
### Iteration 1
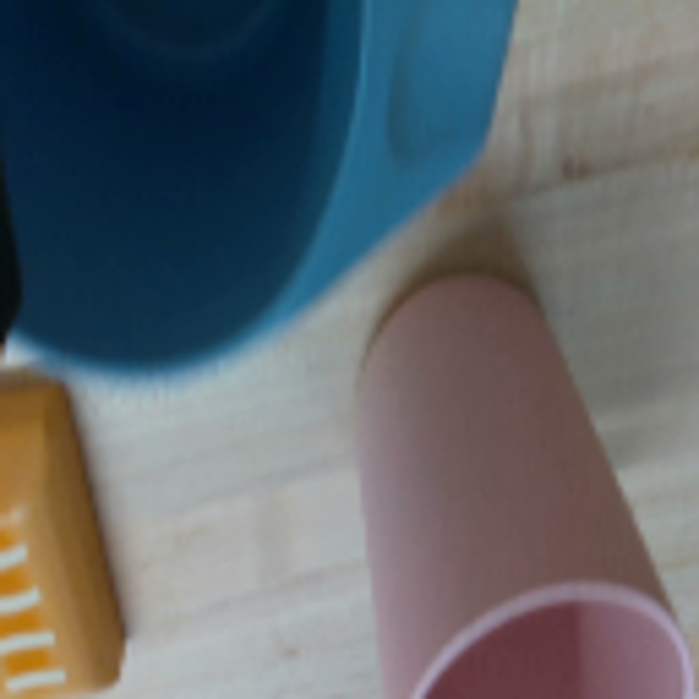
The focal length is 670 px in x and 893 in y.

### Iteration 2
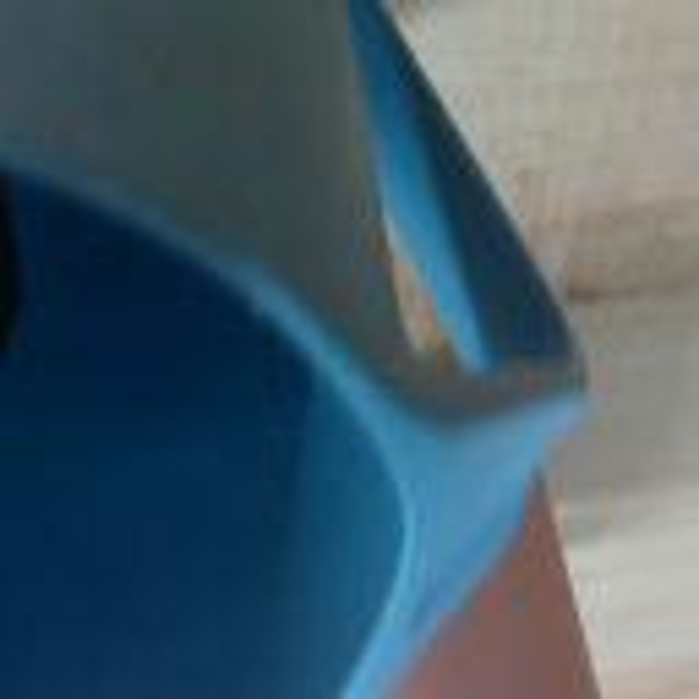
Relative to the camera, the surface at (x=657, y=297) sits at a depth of 19.0 cm.
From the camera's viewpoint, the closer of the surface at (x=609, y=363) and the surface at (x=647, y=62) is the surface at (x=647, y=62).
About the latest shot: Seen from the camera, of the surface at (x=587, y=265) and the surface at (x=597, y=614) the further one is the surface at (x=597, y=614).

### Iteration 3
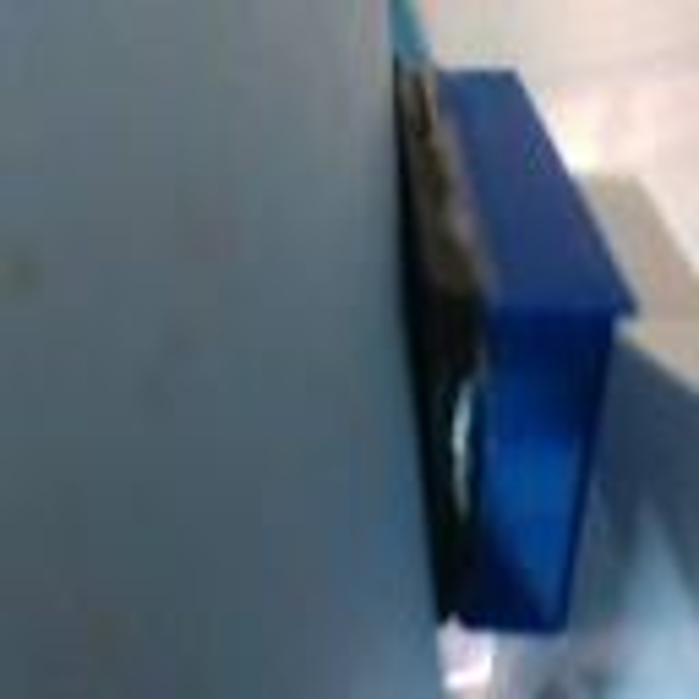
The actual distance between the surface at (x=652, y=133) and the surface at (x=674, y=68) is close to 2.6 cm.
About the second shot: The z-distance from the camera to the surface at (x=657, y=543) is 26.4 cm.
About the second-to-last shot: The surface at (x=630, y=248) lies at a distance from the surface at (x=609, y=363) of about 3.3 cm.
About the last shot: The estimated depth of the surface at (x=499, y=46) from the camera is 30.6 cm.
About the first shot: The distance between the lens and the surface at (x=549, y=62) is 20.4 cm.
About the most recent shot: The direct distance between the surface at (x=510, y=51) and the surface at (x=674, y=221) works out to 13.5 cm.
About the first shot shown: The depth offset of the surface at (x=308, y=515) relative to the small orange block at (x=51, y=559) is 4.0 cm.
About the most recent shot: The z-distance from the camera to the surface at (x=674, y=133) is 34.6 cm.
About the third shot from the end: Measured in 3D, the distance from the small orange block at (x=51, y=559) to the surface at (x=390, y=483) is 11.5 cm.
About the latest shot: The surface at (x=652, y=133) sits 34.4 cm from the camera.
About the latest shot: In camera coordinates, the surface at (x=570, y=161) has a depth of 34.5 cm.
